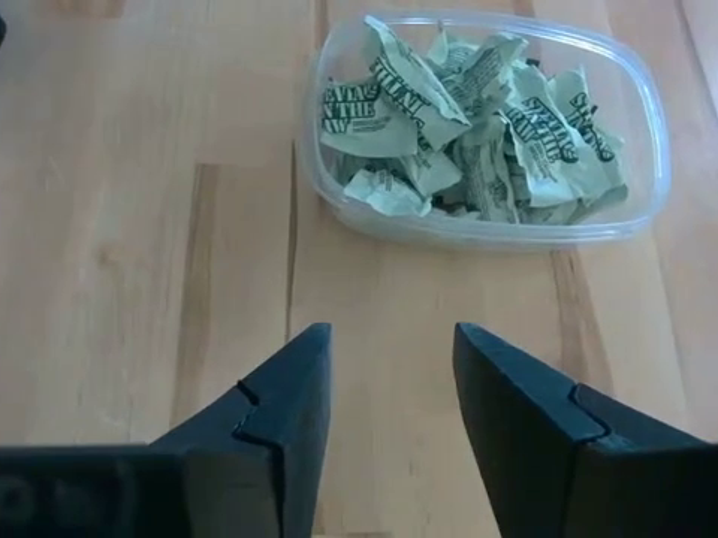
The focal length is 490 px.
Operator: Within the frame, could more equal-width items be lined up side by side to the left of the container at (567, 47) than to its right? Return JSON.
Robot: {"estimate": "yes"}
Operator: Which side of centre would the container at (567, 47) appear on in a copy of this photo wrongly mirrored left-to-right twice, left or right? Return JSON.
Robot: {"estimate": "right"}
